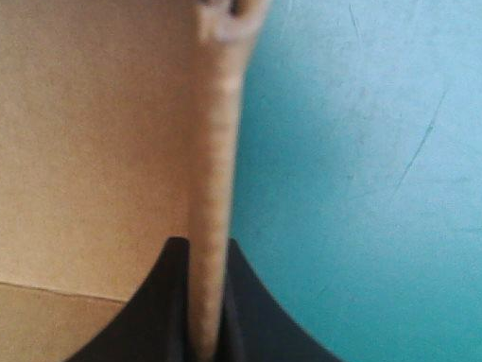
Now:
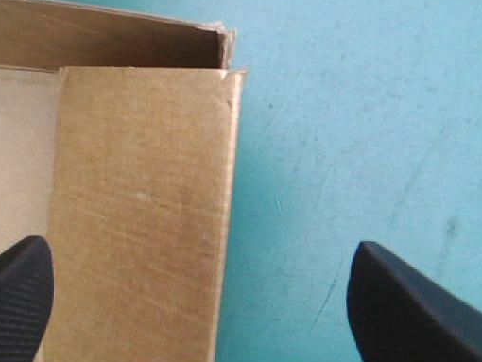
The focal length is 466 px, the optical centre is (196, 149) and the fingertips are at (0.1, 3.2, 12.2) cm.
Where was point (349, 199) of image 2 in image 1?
[460, 3]
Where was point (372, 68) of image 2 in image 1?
out of view
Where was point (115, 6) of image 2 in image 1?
out of view
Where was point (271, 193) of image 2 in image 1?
[344, 2]
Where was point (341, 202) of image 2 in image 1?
[449, 8]
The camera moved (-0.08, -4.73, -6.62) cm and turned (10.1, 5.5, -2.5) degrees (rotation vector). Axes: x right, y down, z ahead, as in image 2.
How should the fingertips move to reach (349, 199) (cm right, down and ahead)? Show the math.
Same point in image 1: (460, 3)
Lens distortion: small
Corrected for the turn = (460, 3) rotated by (-10.1, -5.5, 2.5) degrees = (400, 104)
Disparity in y = 104 - 199 = -95 px
Pixels from centre = 104 - 149 = -45 px
Depth = (focal length * move down - pixels from centre * move ahead) / disparity = (466 * (-4.73) - (-45) * (-6.62)) / (-95) = (-2204.18 - 297.9) / (-95) = -2502.08 / (-95) = 26.3 cm
Right of the camera = (x - centre x) * depth / focal length = (349 - 196) * 26.3 / 466 = 8.6 cm
Down from the camera = (y - centre y) * depth / focal length = (199 - 149) * 26.3 / 466 = 2.8 cm
Offset = (right, down, depth) - fingertips = (8.6, 2.8, 26.3) - (0.1, 3.2, 12.2) = (8.5, -0.4, 14.1) cm
If I closed now, would that point be between the fingertips? no
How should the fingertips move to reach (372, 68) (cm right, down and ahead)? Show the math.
Same point in image 1: out of view, so can't triangulate
Depth by eye ≈ 26.0 cm
Right of the camera = (x - centre x) * depth / focal length = (372 - 196) * 26.0 / 466 = 9.8 cm
Down from the camera = (y - centre y) * depth / focal length = (68 - 149) * 26.0 / 466 = -4.5 cm
Offset = (right, down, depth) - fingertips = (9.8, -4.5, 26.0) - (0.1, 3.2, 12.2) = (9.7, -7.7, 13.8) cm
If I closed now, would that point be between the fingertips? no
